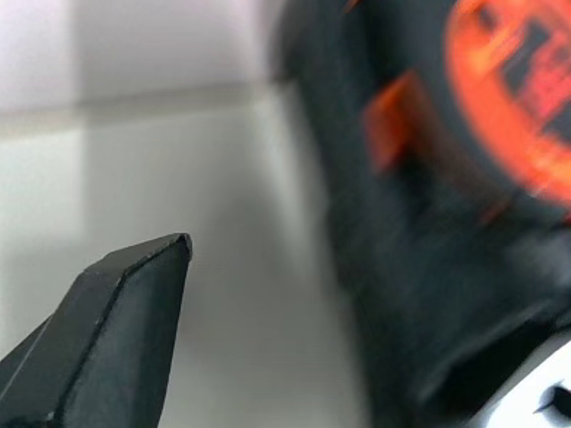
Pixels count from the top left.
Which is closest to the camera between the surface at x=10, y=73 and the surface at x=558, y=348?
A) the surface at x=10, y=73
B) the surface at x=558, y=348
B
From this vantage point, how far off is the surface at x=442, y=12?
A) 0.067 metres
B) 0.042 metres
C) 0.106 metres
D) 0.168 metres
C
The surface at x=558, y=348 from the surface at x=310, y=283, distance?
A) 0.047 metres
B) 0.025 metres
A
